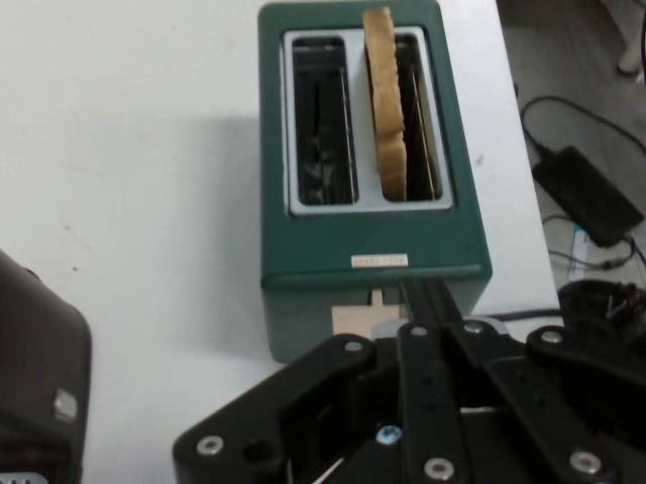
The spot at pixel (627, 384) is 32.7 cm above the tabletop.
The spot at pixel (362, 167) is 15.9 cm above the tabletop.
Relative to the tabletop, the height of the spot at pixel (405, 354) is 32.2 cm.
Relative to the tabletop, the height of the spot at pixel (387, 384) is 31.1 cm.
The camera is 45.3 cm above the tabletop.
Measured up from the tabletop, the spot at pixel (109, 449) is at 0.0 cm.
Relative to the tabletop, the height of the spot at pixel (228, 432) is 33.6 cm.
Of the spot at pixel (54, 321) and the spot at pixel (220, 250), the spot at pixel (220, 250) is lower.
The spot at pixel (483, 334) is 30.9 cm above the tabletop.
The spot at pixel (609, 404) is 31.8 cm above the tabletop.
